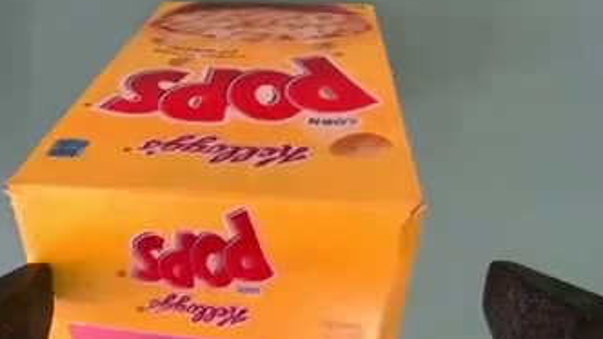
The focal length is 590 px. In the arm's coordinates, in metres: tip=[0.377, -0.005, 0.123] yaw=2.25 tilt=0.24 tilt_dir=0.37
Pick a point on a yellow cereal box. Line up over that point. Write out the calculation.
Yellow cereal box: at (217, 187)
Where the gripper would land: (284, 295)
Gap right in the image ≈ -0.012 m
Gap up in the image ≈ 0.021 m
Image right, in the arm's axes = (cos(yaw), sin(yaw)) = (cos(2.25), sin(2.25)) = (-0.628, 0.778)
Image up, in the arm's axes = (-sin(yaw), cos(yaw)) = (-0.778, -0.628)
Move = gap right * image right + gap up * image up = -0.012 * (-0.628, 0.778) + 0.021 * (-0.778, -0.628) = (-0.009, -0.023) m
New position = tip + move = (0.377, -0.005) + (-0.009, -0.023) = (0.368, -0.028) m
Distance to move = sqrt((-0.009)^2 + (-0.023)^2) = 0.025 m
Lined up before moving (within 0.02 m)? 0.025 >= 0.02, so no
